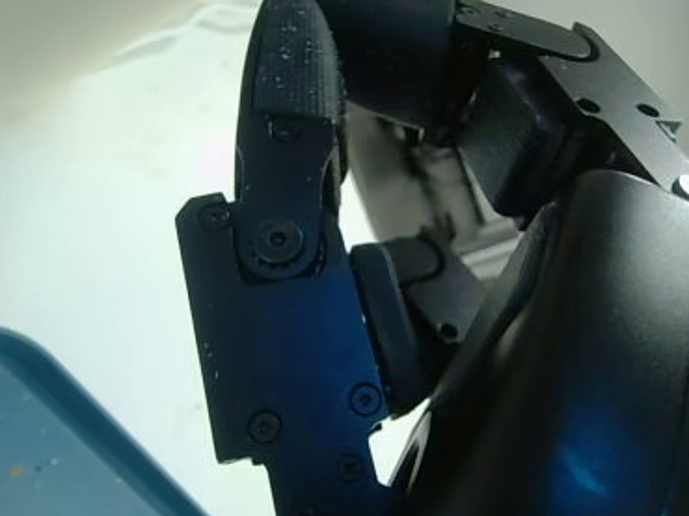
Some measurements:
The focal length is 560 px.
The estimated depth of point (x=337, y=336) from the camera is 3 inches.
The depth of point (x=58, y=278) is 10 inches.
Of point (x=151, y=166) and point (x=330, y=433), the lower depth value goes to point (x=330, y=433).
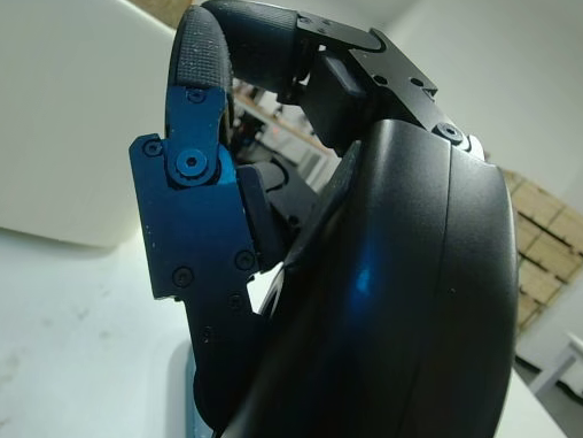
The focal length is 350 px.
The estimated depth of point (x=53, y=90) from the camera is 7 inches.
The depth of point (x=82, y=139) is 8 inches.
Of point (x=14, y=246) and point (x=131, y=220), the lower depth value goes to point (x=14, y=246).
